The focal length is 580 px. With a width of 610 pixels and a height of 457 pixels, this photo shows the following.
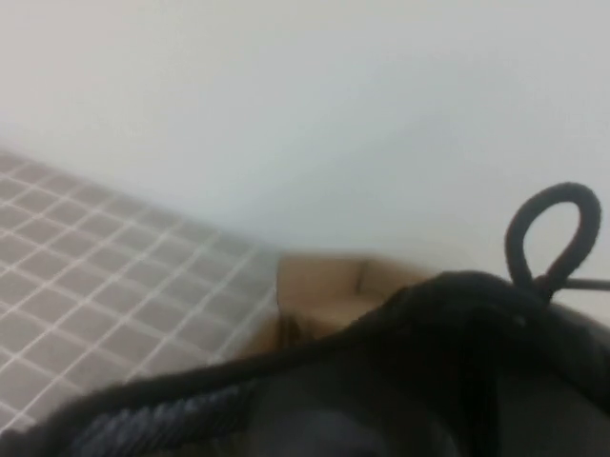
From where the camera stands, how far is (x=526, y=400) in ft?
0.260

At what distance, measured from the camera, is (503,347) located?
3.76 inches

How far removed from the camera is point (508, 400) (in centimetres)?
8.0

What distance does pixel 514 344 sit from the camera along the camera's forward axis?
96mm

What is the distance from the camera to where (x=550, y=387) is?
3.27 inches

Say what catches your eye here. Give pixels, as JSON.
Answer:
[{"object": "white wall", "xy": [287, 95]}, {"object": "box", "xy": [324, 287]}]

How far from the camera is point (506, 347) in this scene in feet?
0.311

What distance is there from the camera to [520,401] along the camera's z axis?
7.9 cm
